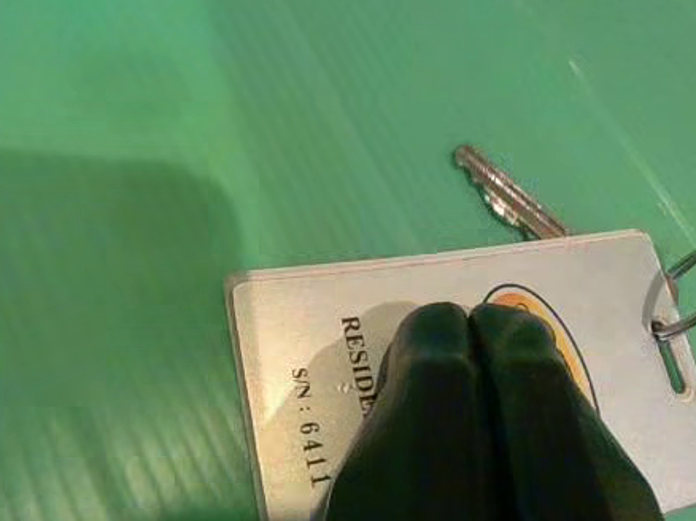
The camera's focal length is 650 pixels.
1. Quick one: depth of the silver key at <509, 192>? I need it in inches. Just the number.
5.4
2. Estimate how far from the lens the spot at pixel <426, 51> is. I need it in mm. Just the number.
152
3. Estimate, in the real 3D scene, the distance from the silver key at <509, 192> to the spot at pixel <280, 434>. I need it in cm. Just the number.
7.1
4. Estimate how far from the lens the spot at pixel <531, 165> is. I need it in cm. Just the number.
14.6
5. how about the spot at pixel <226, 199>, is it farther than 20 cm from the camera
No.
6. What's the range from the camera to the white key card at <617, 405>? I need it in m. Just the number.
0.121
